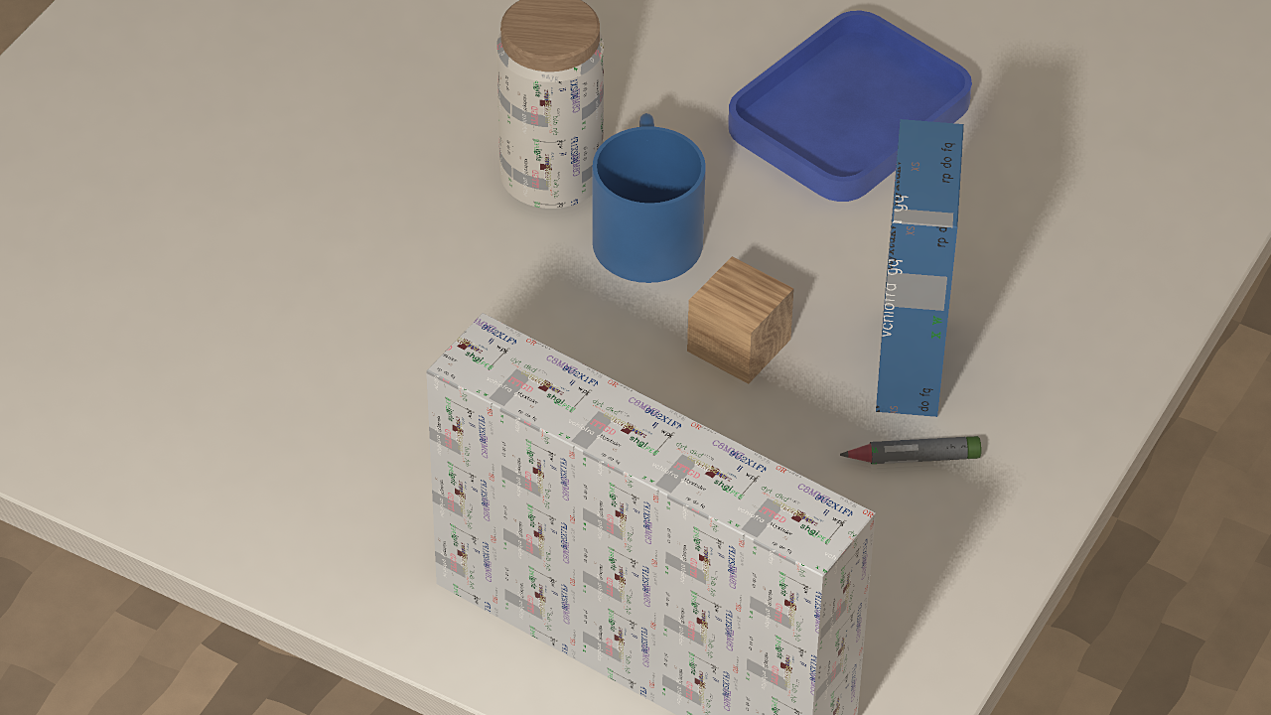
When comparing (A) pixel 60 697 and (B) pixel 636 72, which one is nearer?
(B) pixel 636 72

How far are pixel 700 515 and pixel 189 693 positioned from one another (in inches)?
53.03

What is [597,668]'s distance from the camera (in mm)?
2362

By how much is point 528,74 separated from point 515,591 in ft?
1.286

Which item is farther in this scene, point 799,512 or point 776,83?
point 776,83

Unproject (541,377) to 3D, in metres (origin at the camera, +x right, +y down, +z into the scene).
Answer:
(-0.057, 0.012, 2.254)

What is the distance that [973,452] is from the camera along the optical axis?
97.63 inches

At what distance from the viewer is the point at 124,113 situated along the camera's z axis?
8.881ft

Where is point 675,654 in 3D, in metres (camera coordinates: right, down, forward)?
(0.025, 0.185, 2.298)

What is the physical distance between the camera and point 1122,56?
2.759 m

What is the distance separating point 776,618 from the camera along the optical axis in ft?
7.242

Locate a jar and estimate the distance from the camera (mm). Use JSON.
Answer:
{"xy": [549, 100], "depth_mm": 2559}

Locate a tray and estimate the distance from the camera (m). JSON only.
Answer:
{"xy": [846, 103], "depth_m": 2.717}

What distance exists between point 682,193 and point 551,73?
0.473ft

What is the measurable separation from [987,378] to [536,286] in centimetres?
32.3

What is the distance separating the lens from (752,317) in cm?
250.5

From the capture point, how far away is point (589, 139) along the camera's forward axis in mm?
2603

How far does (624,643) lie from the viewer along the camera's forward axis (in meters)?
2.324
